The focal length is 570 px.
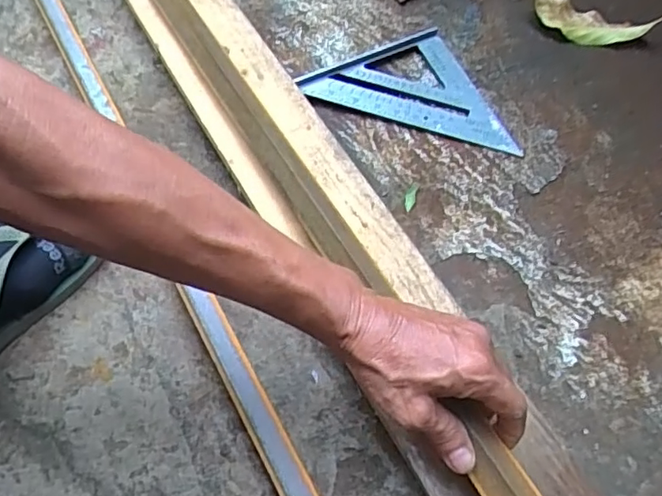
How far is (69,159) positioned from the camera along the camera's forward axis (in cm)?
26.9

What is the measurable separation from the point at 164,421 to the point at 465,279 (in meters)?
0.29

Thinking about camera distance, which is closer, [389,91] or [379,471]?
[379,471]

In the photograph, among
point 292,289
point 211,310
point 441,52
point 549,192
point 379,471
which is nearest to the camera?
point 292,289

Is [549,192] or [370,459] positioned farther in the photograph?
[549,192]

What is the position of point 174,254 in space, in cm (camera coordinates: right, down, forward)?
(-8.4, 0.4, 30.9)

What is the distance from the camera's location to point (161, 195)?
294mm

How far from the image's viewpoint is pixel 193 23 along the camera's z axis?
1.986 feet

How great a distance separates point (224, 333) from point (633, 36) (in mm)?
544

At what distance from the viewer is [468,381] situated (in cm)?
34.7

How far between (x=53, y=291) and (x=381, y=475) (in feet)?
1.08

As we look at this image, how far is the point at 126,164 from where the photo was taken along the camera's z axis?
11.23 inches

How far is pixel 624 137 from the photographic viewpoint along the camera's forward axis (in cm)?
58.4

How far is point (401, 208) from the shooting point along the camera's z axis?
1.832 feet

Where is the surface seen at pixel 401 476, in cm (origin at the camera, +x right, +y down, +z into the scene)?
(5.5, 17.9, 44.8)

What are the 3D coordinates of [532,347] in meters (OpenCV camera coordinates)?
(0.174, 0.085, 0.491)

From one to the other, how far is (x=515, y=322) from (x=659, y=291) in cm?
13.4

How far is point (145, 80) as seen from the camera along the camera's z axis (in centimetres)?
64.1

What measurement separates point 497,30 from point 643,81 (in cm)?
16.7

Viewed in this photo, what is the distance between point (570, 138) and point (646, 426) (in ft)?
0.94

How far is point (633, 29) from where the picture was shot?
0.63 metres

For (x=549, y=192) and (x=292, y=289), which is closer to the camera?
(x=292, y=289)

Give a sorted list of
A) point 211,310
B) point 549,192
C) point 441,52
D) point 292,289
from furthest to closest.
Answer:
1. point 441,52
2. point 549,192
3. point 211,310
4. point 292,289
